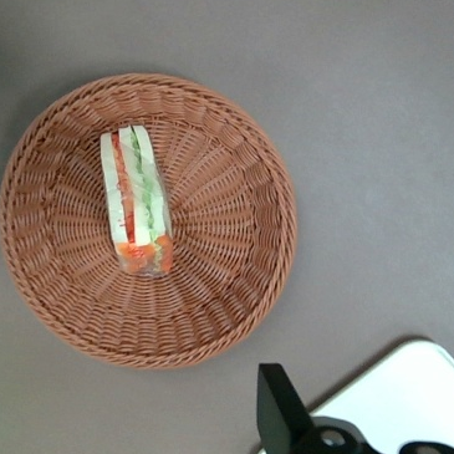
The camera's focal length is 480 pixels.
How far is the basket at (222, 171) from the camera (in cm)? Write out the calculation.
Actual size: about 29.2 cm
Opposite edges: (147, 75), (147, 367)
Apparent size = 367 - 75 = 292 px
Distance from the camera = focal length * actual size / apparent size = 480 * 29.2 / 292 = 48.0 cm
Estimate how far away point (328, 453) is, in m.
0.10
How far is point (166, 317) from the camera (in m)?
0.53
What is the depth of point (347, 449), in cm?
10.1
